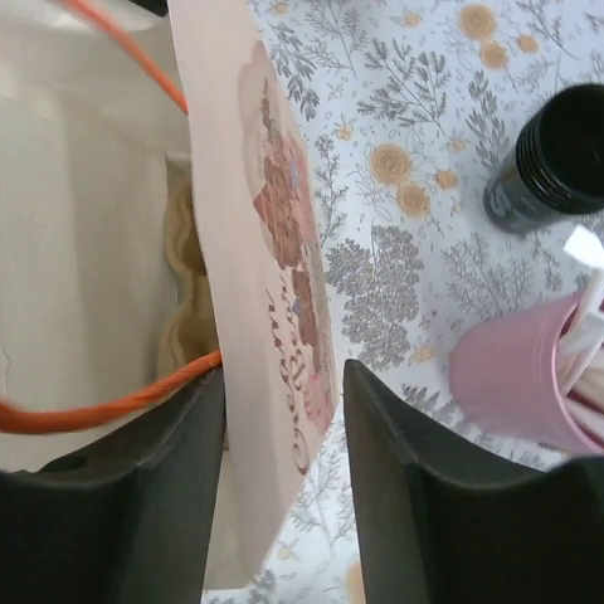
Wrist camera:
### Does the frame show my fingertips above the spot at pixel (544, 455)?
Yes.

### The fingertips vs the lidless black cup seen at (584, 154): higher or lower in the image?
Lower.

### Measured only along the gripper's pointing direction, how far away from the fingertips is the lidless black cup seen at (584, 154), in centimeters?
27.1cm.

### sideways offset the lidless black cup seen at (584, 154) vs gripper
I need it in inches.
Right: 9.4in.

